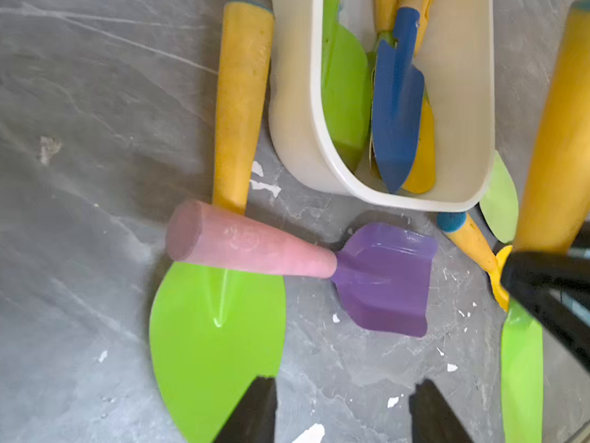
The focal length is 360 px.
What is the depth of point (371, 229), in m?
0.255
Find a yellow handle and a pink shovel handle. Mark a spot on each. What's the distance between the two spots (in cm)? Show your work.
Yellow handle: at (245, 20), depth: about 17.4 cm
Pink shovel handle: at (212, 238), depth: about 15.8 cm
Offset in the image plane: about 9.6 cm
Depth offset = 17.4 - 15.8 = 1.6 cm
Distance = sqrt(offset in the image plane^2 + depth offset^2) = sqrt(9.6^2 + 1.6^2) = 9.7 cm
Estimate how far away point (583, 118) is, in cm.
11.1
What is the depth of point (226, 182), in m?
0.188
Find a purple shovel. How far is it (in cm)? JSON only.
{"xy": [379, 272], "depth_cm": 26.0}
